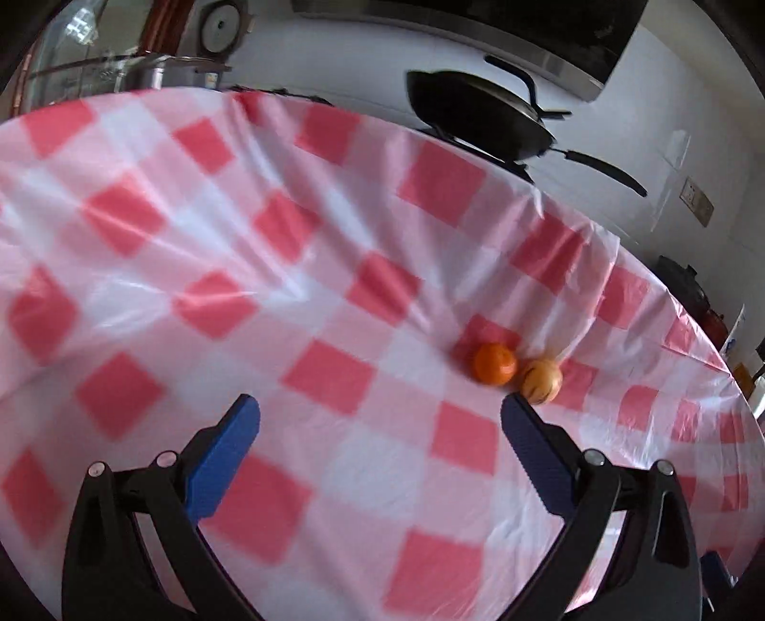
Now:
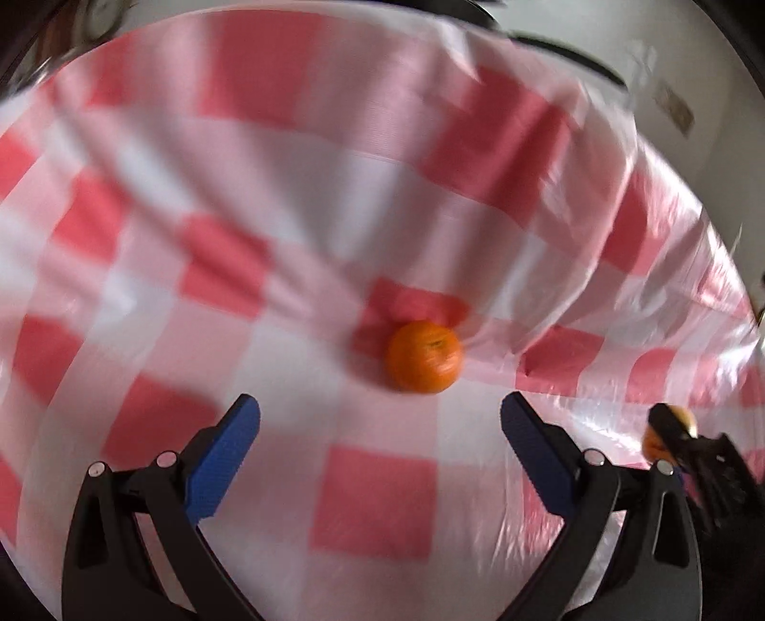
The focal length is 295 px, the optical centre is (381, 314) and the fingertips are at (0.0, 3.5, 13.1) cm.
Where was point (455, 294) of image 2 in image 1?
[515, 330]
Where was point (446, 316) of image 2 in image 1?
[509, 343]
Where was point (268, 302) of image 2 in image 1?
[408, 318]
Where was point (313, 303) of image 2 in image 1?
[434, 323]
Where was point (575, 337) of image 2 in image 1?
[581, 367]
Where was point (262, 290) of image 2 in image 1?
[407, 310]
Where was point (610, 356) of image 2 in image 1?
[605, 384]
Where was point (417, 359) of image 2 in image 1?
[490, 366]
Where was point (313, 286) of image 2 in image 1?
[437, 313]
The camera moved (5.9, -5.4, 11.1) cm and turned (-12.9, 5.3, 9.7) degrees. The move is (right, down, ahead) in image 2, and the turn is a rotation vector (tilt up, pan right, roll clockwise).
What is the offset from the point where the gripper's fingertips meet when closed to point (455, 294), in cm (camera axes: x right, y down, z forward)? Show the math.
Match in image 1: (515, 330)
Lens distortion: small
Corrected for the turn = (515, 330) rotated by (12.9, -5.3, -9.7) degrees = (481, 244)
Disparity in y = 244 - 294 = -50 px
Pixels from centre = 244 - 314 = -70 px
Depth = (focal length × move down - pixels from centre × move ahead) / disparity = (295 × (-5.4) - (-70) × 11.1) / (-50) = (-1593 - (-777)) / (-50) = -816 / (-50) = 16.3 cm
Right of the camera = (x - centre x) × depth / focal length = (455 - 381) × 16.3 / 295 = 4.1 cm
Down from the camera = (y - centre y) × depth / focal length = (294 - 314) × 16.3 / 295 = -1.1 cm
From the fingertips = (right, down, depth) - fingertips = (4.1, -1.1, 16.3) - (0.0, 3.5, 13.1) = (4.1, -4.6, 3.2) cm
Would the fingertips close on that exact spot? no
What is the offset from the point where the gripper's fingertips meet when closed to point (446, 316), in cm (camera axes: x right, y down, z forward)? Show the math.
Match in image 1: (509, 343)
Lens distortion: small
Corrected for the turn = (509, 343) rotated by (12.9, -5.3, -9.7) degrees = (476, 257)
Disparity in y = 257 - 316 = -59 px
Pixels from centre = 257 - 314 = -57 px
Depth = (focal length × move down - pixels from centre × move ahead) / disparity = (295 × (-5.4) - (-57) × 11.1) / (-59) = (-1593 - (-632.7)) / (-59) = -960.3 / (-59) = 16.3 cm
Right of the camera = (x - centre x) × depth / focal length = (446 - 381) × 16.3 / 295 = 3.6 cm
Down from the camera = (y - centre y) × depth / focal length = (316 - 314) × 16.3 / 295 = 0.1 cm
From the fingertips = (right, down, depth) - fingertips = (3.6, 0.1, 16.3) - (0.0, 3.5, 13.1) = (3.6, -3.4, 3.2) cm
Would the fingertips close on that exact spot? no
